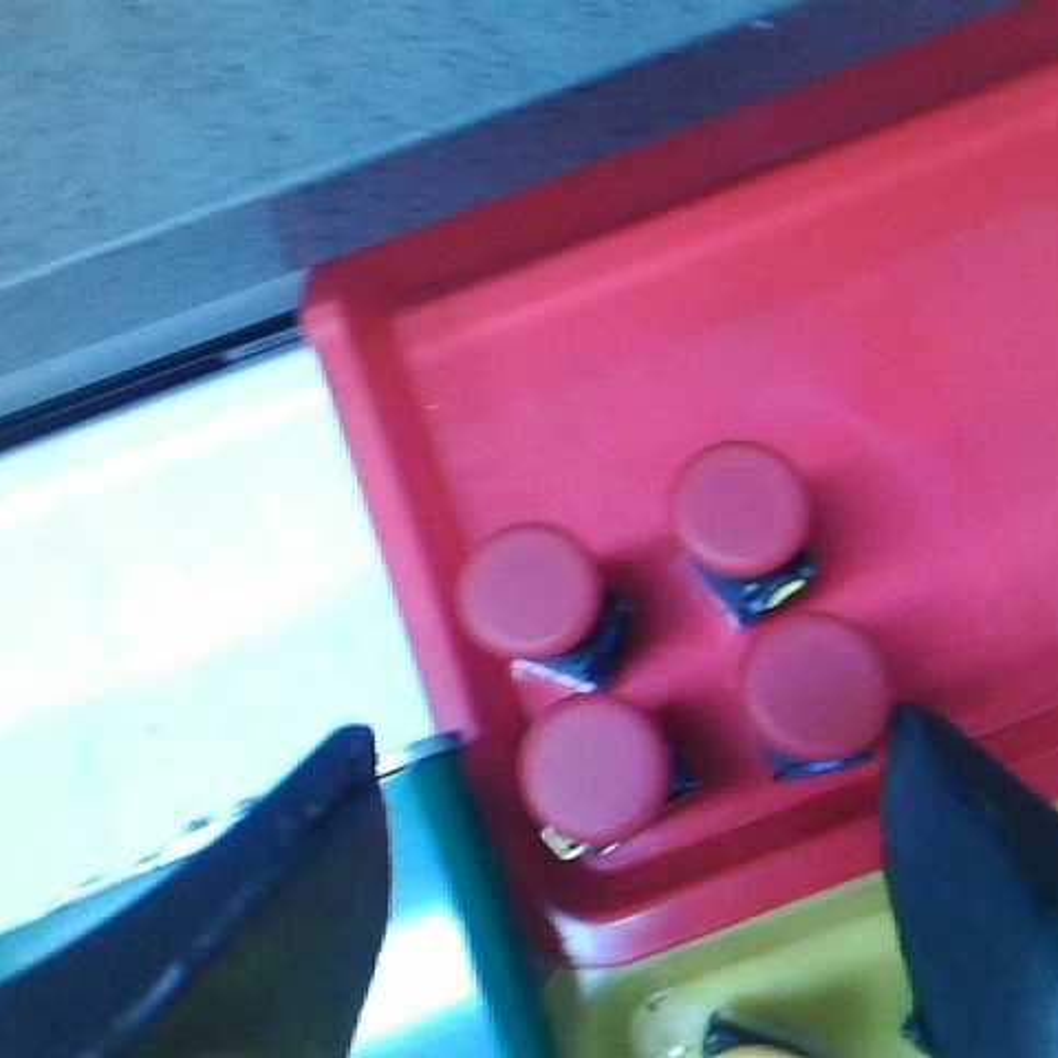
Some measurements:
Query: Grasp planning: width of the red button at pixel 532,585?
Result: Side to side, the width of the red button at pixel 532,585 is about 0.036 m.
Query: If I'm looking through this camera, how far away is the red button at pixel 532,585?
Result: The depth at the red button at pixel 532,585 is 0.285 m.
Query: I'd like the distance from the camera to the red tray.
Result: The red tray sits 0.373 m from the camera.
